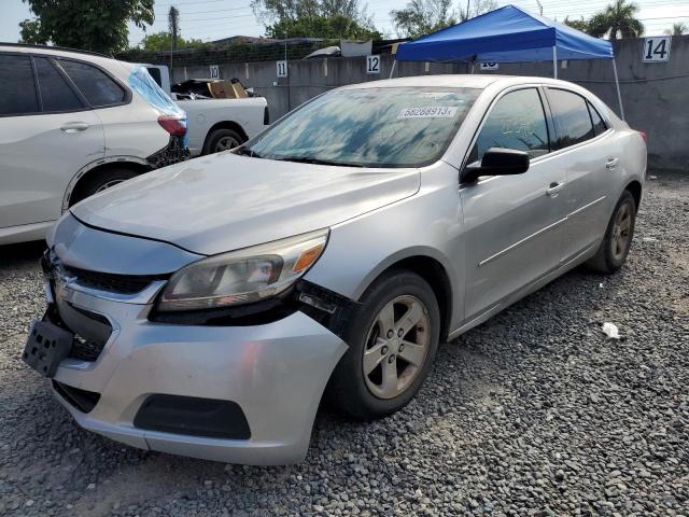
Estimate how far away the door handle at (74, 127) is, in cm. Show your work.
Endpoints: (60, 128), (89, 125)
True size: about 23.8 cm
Size in pixels = sqrt((89 - 60)^2 + (128 - 125)^2) = 29 px
Focal length: about 590 px
Distance from the camera = focal length * true size / size in pixels = 590 * 23.8 / 29 = 484.2 cm
